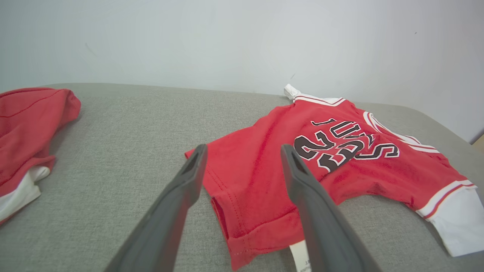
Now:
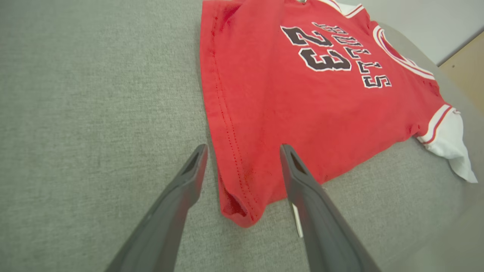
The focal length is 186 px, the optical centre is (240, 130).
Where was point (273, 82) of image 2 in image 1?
hidden
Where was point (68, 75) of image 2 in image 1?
[141, 183]
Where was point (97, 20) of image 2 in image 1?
[164, 136]
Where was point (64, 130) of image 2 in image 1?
[133, 229]
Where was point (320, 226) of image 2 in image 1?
on the gripper
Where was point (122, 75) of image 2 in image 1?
hidden
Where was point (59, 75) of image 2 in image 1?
[136, 182]
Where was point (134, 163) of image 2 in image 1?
[178, 262]
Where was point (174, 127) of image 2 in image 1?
[211, 229]
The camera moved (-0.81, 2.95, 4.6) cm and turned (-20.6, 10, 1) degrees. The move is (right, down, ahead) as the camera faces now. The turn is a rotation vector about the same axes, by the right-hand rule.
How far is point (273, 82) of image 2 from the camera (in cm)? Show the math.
Same point in image 1: hidden, so can't triangulate
Estimated depth ≈ 18.3 cm
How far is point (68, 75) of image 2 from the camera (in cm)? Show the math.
Same point in image 1: (141, 183)
Lens distortion: too large to triangulate
Estimated depth ≈ 12.9 cm
